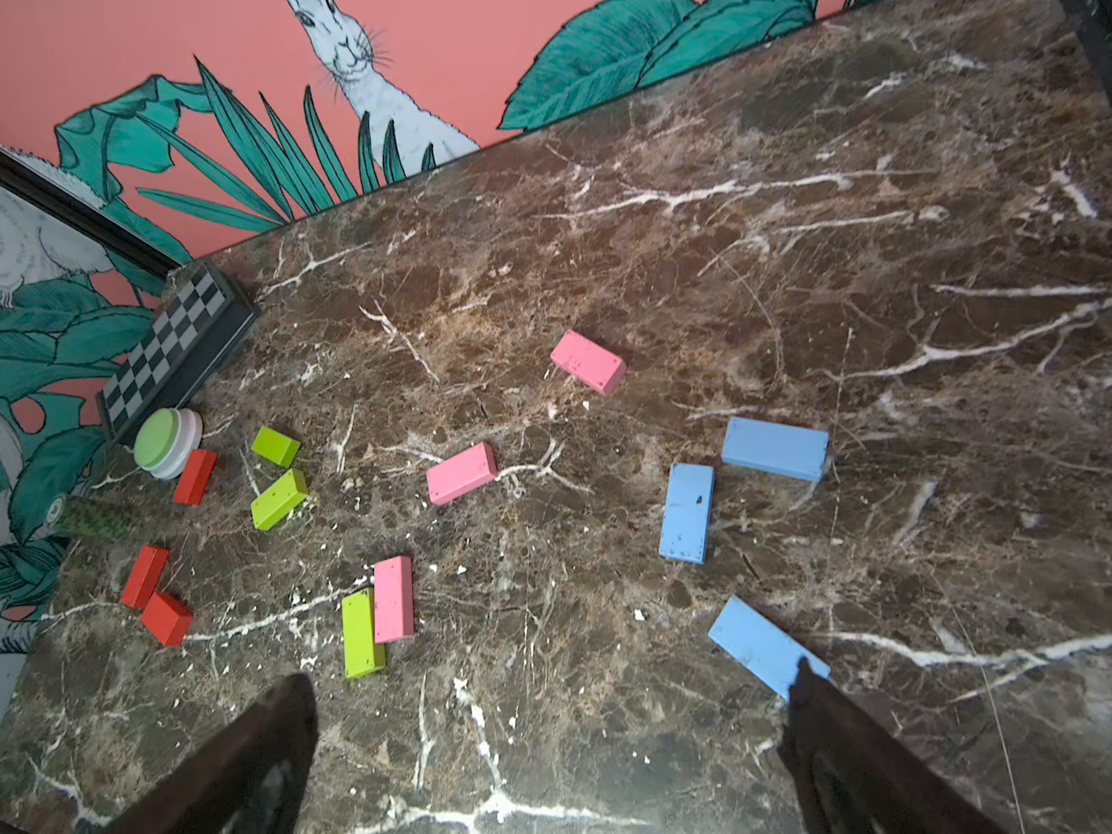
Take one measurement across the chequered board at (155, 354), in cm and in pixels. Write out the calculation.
Real size ≈ 22.0 cm
Opposite edges: (107, 414), (215, 281)
Apparent size = √((215 - 107)² + (414 - 281)²) = 171 px
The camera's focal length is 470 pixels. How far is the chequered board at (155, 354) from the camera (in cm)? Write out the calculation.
Depth = focal length × real size / apparent size = 470 × 22.0 / 171 = 60.5 cm
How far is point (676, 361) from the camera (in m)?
0.369
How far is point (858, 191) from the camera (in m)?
0.355
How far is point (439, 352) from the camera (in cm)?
47.4
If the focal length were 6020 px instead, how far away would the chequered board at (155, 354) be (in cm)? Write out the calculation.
Depth = focal length × real size / apparent size = 6020 × 22.0 / 171 = 774.5 cm
